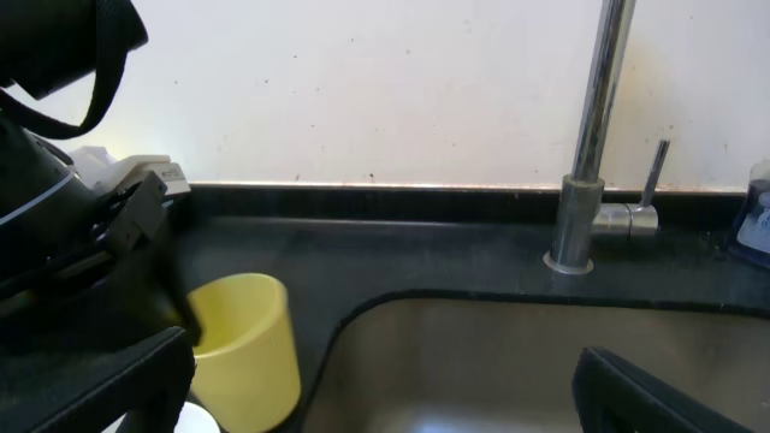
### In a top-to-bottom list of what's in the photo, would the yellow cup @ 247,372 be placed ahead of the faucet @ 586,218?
No

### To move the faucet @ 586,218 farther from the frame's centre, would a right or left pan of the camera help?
Left

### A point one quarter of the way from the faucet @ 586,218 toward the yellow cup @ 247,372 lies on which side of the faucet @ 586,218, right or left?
Left

